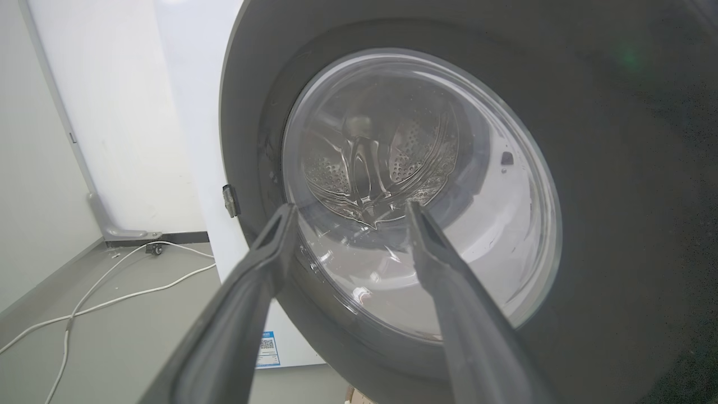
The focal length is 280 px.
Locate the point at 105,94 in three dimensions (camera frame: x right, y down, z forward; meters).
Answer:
(-0.831, -0.330, 0.881)

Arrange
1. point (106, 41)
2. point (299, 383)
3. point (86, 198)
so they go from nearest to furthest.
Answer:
point (299, 383) < point (106, 41) < point (86, 198)

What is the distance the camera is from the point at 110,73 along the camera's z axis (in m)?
0.86

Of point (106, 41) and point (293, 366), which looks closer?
point (293, 366)

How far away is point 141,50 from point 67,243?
688 millimetres

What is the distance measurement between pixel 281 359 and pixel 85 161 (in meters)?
1.01

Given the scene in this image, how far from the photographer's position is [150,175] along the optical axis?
100.3cm

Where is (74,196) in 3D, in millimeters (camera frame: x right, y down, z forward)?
(-992, 9, 929)

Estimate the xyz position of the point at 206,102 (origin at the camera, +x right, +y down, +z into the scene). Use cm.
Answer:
(-20.1, -12.2, 36.5)

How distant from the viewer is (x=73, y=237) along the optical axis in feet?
3.01

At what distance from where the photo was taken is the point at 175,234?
3.648 feet

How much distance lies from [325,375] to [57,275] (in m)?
0.94

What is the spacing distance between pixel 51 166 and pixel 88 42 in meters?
0.41

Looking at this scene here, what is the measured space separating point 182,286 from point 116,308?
0.603 ft

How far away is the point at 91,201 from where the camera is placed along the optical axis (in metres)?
0.99

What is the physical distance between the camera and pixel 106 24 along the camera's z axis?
80.0cm

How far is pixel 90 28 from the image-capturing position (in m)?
0.80

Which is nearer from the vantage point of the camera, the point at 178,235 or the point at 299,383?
the point at 299,383

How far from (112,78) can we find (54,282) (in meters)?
0.68

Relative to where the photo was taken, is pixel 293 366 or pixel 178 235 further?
pixel 178 235

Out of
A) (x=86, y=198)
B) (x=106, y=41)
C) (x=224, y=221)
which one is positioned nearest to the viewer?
(x=224, y=221)

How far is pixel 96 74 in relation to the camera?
0.85 metres

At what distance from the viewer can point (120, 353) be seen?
0.67 metres
